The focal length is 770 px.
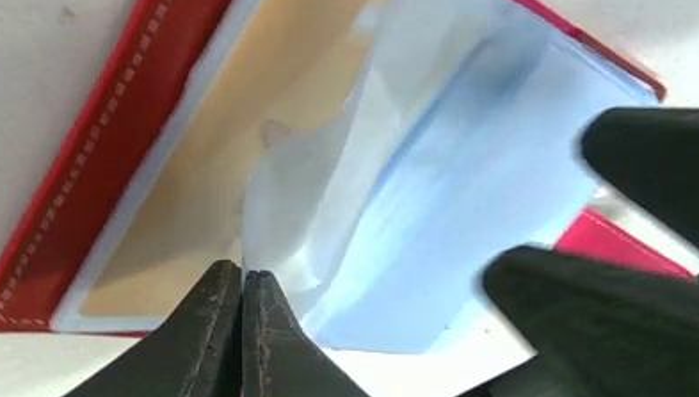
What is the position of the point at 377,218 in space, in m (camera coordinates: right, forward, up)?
(0.006, 0.189, -0.005)

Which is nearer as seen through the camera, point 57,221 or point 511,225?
point 57,221

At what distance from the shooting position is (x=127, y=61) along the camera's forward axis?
0.413 ft

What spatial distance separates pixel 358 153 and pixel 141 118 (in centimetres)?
5.3

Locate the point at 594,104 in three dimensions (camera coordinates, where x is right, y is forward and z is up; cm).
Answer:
(6.2, 20.5, 2.4)

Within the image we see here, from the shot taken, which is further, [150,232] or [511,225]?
[511,225]

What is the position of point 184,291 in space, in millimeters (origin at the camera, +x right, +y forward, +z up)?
(-37, 170, -21)

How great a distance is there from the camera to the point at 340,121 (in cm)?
16.1

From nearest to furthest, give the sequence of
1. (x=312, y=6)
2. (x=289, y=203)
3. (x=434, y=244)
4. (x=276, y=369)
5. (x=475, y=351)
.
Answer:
(x=276, y=369), (x=312, y=6), (x=289, y=203), (x=434, y=244), (x=475, y=351)

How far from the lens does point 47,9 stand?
0.113m

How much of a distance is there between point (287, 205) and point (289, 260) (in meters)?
0.017

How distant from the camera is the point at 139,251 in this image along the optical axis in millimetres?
155

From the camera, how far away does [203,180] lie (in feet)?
0.496

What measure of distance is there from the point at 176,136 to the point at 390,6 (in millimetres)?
48

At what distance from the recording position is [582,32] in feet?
0.620

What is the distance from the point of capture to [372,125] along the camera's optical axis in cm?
16.7

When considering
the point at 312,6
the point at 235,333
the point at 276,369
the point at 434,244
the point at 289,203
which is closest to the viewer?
the point at 276,369

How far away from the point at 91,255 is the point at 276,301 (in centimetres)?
4.9

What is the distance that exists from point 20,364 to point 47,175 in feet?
0.168

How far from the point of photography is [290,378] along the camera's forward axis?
90mm

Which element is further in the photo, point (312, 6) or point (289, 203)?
point (289, 203)

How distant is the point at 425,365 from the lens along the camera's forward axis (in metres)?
0.268

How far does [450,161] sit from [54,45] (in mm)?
102
